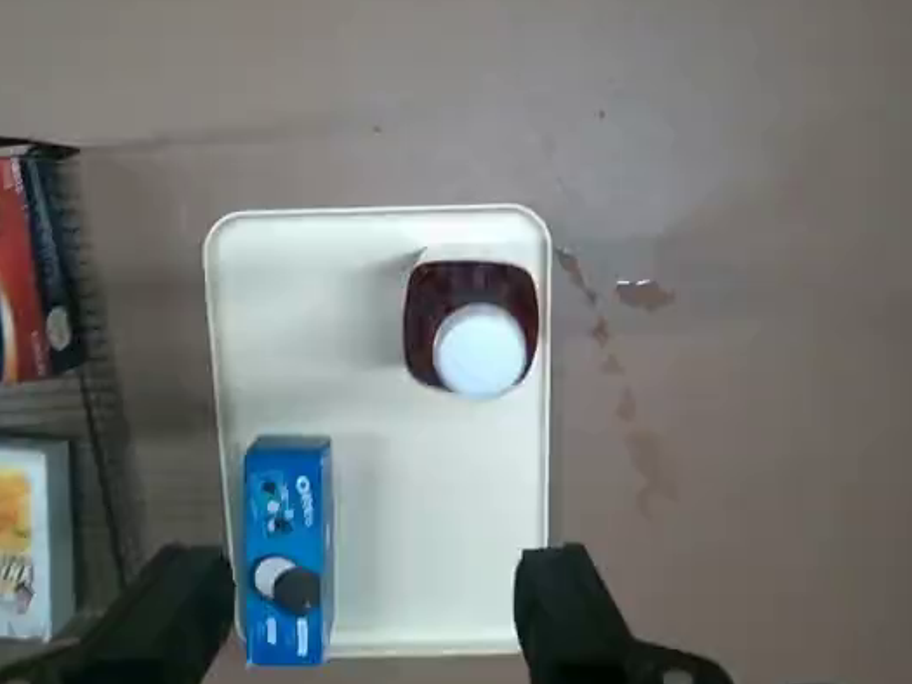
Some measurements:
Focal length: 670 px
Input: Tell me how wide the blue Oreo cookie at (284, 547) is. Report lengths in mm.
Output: about 65 mm
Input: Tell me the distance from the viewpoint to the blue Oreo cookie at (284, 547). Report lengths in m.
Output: about 0.512 m
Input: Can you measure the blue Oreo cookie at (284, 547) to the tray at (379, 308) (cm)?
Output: about 19.9 cm
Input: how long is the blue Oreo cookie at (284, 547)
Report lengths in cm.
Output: about 18.1 cm
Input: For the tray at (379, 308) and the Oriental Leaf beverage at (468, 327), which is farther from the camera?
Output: the tray
